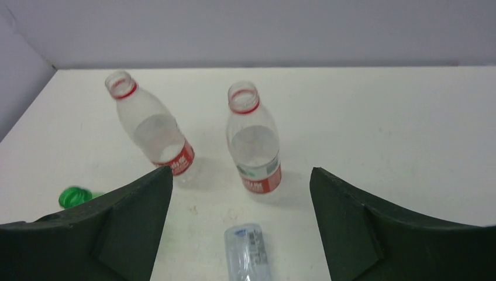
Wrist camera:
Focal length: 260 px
> Where should a robot be, left or right of the green bottle seen at (75, 195), to push it away from the side edge of the picture it's nearest?
(A) left
(B) right
A
> If you stood in front of the camera looking at it, would the green bottle seen at (75, 195) be on your right?
(A) no
(B) yes
B
